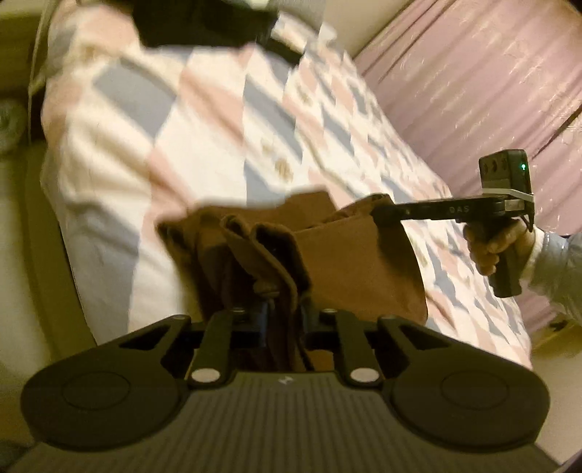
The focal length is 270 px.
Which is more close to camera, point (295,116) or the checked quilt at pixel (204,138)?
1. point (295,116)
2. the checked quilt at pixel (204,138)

2.

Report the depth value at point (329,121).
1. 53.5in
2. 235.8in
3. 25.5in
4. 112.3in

3.

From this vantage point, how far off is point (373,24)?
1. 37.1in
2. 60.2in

2.

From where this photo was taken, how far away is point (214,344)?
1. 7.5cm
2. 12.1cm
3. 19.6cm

1.

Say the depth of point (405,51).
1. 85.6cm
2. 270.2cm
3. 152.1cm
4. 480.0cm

3.

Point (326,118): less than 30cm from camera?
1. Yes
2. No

2.

